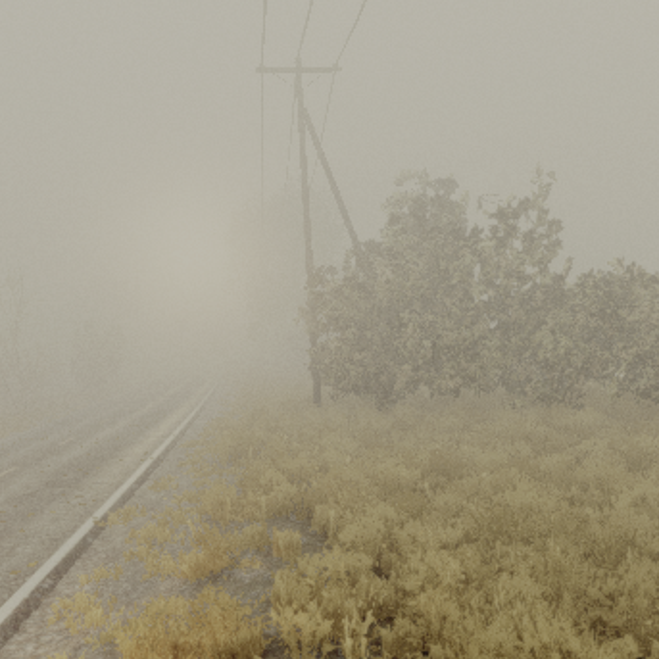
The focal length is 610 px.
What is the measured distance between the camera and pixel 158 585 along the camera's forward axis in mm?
6925

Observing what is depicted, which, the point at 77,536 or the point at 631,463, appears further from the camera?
the point at 631,463

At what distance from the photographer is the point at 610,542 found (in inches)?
246

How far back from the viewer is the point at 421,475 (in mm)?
10460

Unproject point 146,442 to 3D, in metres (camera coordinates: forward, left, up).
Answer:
(17.29, 5.39, -3.36)

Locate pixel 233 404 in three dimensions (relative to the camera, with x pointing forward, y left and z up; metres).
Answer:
(26.36, 4.28, -3.34)

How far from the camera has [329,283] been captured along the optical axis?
18.8m

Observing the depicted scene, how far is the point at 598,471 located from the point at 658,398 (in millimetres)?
6189

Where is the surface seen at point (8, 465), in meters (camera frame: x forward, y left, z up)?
(15.21, 8.55, -3.64)

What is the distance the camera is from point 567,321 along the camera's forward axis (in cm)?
1558

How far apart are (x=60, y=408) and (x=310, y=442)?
2630 cm

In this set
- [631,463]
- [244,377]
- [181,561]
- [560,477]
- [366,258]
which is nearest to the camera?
[181,561]

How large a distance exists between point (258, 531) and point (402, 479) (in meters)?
2.59

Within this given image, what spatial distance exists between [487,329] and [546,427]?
3.47 metres

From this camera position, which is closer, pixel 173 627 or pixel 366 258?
pixel 173 627

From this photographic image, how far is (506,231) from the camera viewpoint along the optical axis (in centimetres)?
1577

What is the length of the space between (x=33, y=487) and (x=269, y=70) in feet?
52.9

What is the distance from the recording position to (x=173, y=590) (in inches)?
264

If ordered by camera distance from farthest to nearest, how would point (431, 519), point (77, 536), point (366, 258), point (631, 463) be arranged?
point (366, 258) > point (631, 463) > point (77, 536) > point (431, 519)

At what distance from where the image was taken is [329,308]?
1894cm

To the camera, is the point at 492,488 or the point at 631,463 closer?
the point at 492,488
